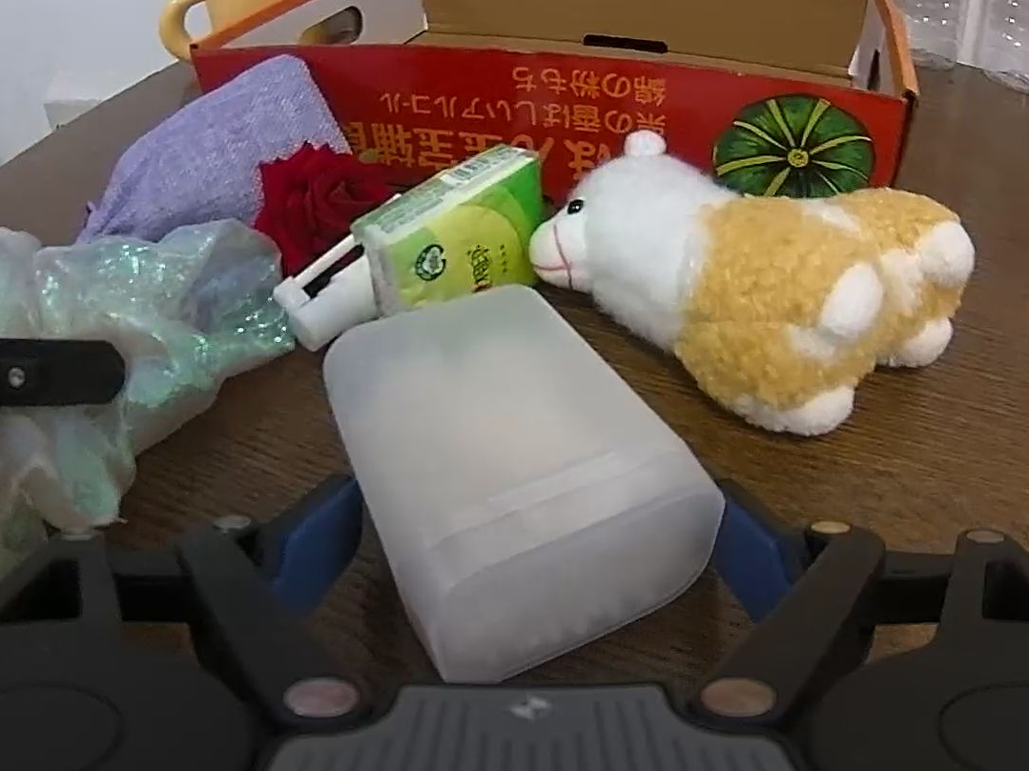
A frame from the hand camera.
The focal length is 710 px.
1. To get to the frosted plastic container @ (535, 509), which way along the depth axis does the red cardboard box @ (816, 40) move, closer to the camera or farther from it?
closer
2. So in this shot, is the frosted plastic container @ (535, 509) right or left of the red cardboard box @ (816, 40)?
left
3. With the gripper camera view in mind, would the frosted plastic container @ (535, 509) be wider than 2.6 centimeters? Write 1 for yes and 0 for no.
1
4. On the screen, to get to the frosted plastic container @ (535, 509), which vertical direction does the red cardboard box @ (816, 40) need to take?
down
